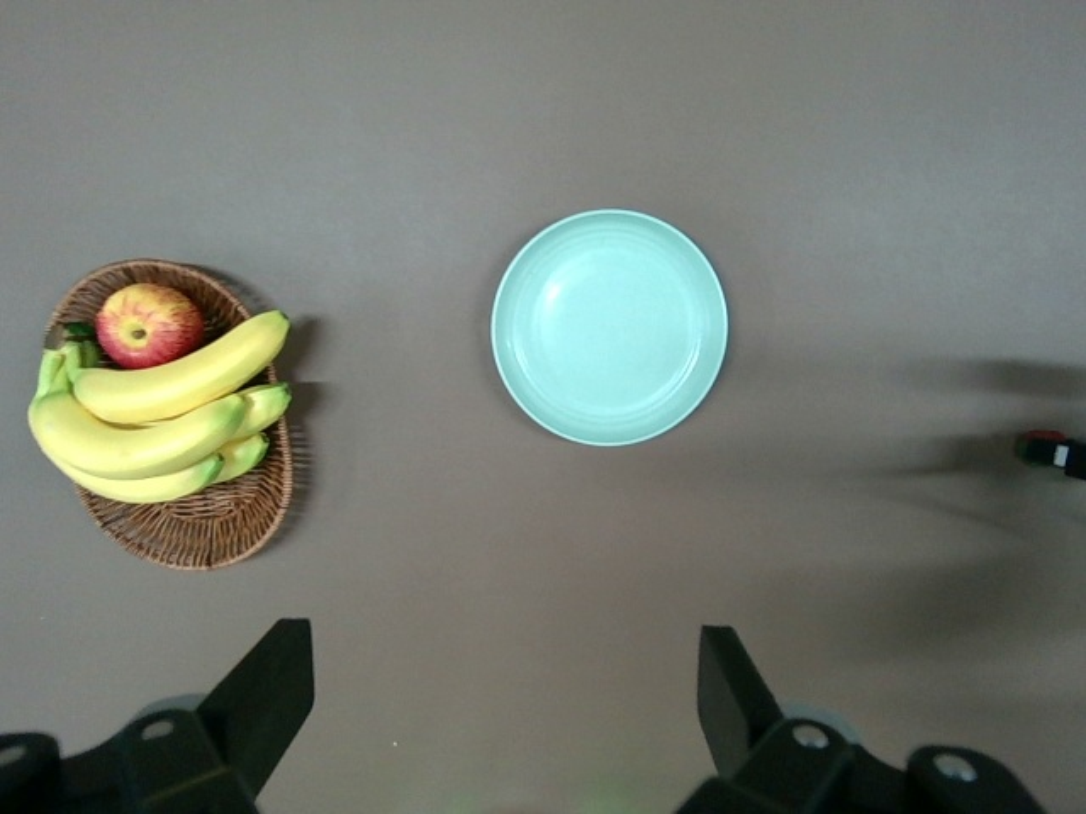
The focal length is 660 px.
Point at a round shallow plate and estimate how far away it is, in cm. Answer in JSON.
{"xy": [608, 326], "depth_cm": 57.3}
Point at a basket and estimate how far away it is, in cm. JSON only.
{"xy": [216, 526], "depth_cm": 61.5}
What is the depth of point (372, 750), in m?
0.669
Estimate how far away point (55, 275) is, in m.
0.580
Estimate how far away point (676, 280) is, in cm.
56.1
